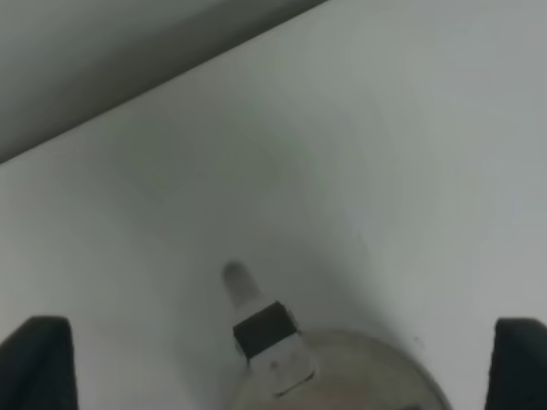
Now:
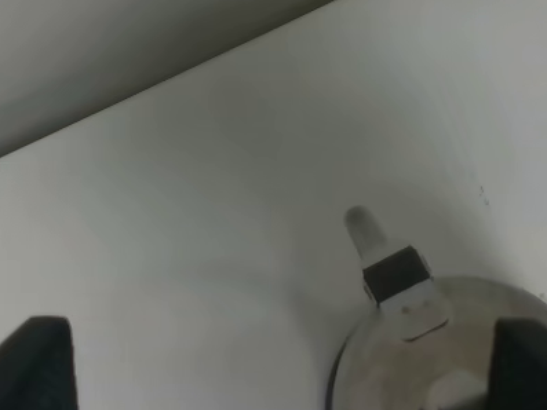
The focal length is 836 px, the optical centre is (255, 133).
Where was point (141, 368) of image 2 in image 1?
out of view
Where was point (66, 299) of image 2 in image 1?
out of view
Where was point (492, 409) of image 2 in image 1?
on the gripper
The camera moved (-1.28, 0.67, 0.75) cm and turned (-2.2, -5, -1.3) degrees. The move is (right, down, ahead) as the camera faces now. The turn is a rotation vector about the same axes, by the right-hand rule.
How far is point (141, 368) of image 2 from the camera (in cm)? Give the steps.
Match in image 1: out of view, so can't triangulate
Depth by eye ≈ 34.7 cm
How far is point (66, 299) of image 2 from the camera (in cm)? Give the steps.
Match in image 1: out of view, so can't triangulate
Depth by eye ≈ 36.6 cm
